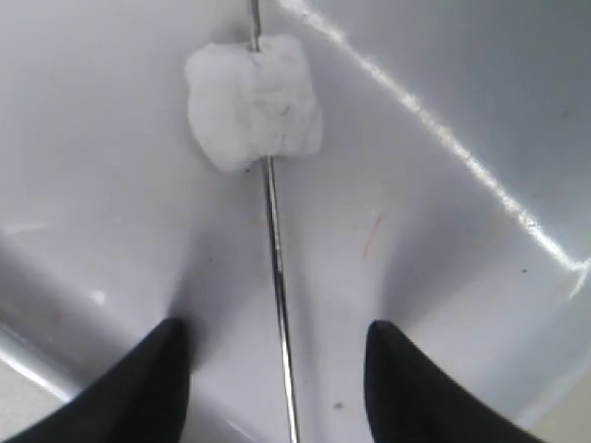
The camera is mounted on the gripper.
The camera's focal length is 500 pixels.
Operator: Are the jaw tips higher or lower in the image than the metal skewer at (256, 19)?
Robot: Lower
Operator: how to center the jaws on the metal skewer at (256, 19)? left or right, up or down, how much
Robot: Left: 0.5 cm, up: 7.4 cm
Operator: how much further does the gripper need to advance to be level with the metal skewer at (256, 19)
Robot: 1.6 cm
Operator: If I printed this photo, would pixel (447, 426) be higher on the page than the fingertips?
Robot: No
